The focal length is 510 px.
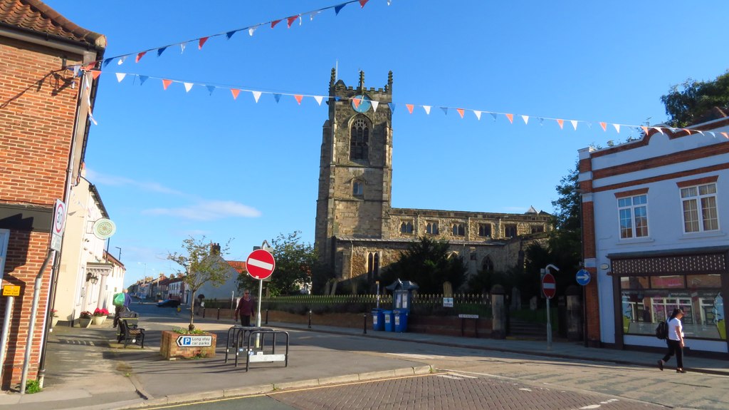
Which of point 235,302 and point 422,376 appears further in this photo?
point 235,302

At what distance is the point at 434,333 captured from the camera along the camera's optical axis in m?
25.2

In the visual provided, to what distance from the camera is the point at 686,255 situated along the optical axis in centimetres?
1666

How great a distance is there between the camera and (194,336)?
493 inches

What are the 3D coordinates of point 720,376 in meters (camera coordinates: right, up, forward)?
(8.48, -4.09, 12.24)

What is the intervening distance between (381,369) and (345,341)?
9.54 m

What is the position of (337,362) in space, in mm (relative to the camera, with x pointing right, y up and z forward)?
(-637, -3751, 12234)

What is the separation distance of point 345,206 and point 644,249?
41.0 meters

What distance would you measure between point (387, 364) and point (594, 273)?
1112 cm

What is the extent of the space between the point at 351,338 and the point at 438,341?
154 inches

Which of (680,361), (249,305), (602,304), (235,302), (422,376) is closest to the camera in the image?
(422,376)

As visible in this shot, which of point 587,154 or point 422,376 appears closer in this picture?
point 422,376

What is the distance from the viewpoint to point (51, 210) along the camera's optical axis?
8.84 meters

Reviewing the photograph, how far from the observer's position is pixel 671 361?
48.9 feet

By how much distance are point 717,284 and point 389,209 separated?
4284cm

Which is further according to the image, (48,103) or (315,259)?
(315,259)

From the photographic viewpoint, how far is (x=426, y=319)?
1021 inches

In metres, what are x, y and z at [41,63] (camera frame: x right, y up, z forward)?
(-5.86, 2.57, 9.32)

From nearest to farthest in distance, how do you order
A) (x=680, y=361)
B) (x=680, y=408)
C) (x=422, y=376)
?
1. (x=680, y=408)
2. (x=422, y=376)
3. (x=680, y=361)

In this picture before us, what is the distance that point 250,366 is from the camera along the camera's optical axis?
11.2 meters

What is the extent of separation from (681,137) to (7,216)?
19.3m

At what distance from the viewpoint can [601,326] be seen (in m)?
19.0

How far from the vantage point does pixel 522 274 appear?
116ft
